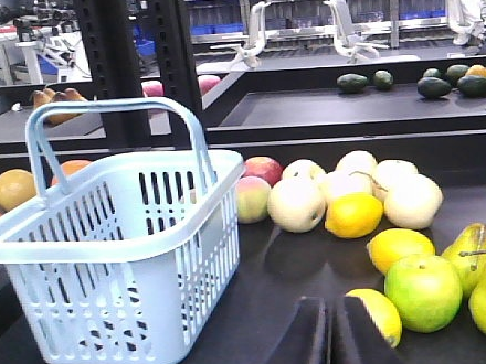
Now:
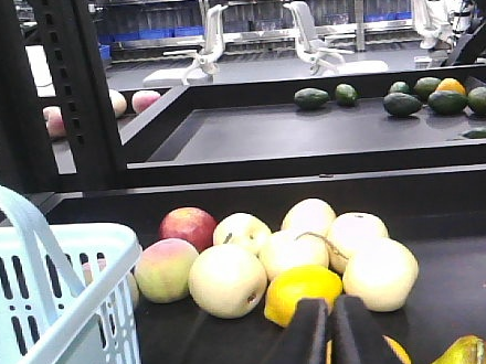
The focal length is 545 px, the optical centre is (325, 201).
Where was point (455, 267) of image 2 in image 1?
[473, 204]
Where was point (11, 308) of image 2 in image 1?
[147, 211]
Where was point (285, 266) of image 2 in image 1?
[340, 194]
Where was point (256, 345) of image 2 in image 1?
[319, 248]
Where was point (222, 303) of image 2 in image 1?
[293, 219]
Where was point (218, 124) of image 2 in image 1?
[271, 103]
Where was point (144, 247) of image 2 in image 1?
hidden
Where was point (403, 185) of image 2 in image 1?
[433, 145]
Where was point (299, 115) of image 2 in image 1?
[342, 97]
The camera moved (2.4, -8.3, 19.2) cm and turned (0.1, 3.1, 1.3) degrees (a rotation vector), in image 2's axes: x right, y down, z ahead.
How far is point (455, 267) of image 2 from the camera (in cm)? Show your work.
Same point in image 1: (473, 204)
Lens distortion: small
Without the rotation = (473, 204) rotated by (-0.1, -3.1, -1.3) degrees = (442, 202)
Shift in y = 202 - 267 = -65 px
Pixels from centre = 202 - 201 = 1 px
Depth = (focal length × move down - pixels from centre × move ahead) / shift = (545 × (-8.3) - 1 × 19.2) / (-65) = (-4523.5 - 19.2) / (-65) = -4542.7 / (-65) = 69.9 cm
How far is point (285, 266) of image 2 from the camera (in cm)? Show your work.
Same point in image 1: (340, 194)
Lens distortion: small
Without the rotation = (340, 194) rotated by (-0.1, -3.1, -1.3) degrees = (310, 195)
Shift in y = 195 - 266 = -71 px
Pixels from centre = 195 - 201 = -6 px
Depth = (focal length × move down - pixels from centre × move ahead) / shift = (545 × (-8.3) - (-6) × 19.2) / (-71) = (-4523.5 - (-115.2)) / (-71) = -4408.3 / (-71) = 62.1 cm
